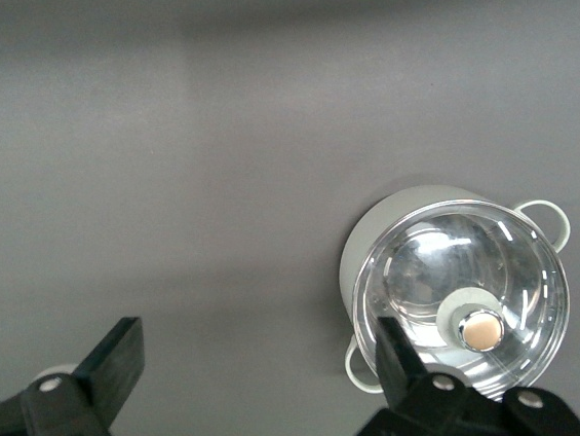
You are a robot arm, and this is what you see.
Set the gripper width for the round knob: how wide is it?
0.043 m, roughly.

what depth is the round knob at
That's 0.385 m.

